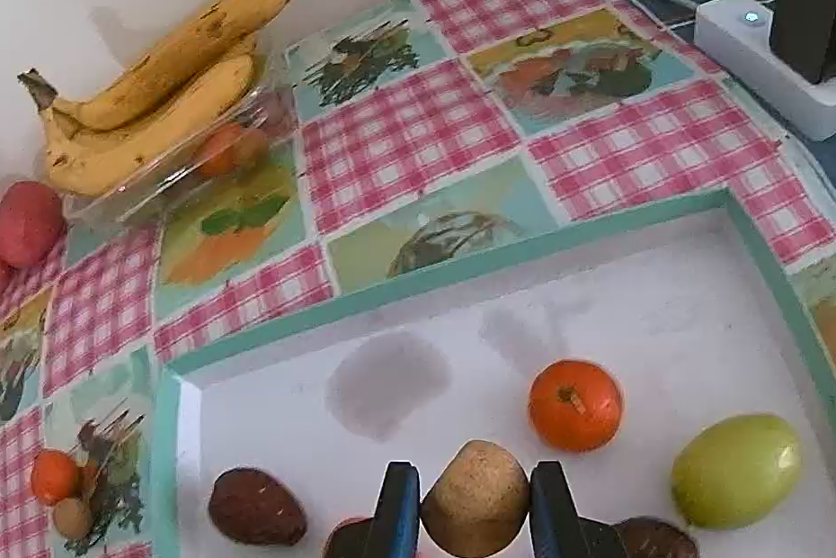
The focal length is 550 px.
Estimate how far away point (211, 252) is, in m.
0.322
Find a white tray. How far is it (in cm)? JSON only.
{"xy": [667, 292], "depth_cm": 23.9}
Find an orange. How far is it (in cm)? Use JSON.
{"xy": [577, 407], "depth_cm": 19.8}
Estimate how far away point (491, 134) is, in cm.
30.0
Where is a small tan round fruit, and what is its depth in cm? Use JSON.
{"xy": [477, 504], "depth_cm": 11.5}
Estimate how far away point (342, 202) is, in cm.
30.6
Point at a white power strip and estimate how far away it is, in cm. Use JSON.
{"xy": [732, 29], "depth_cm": 27.5}
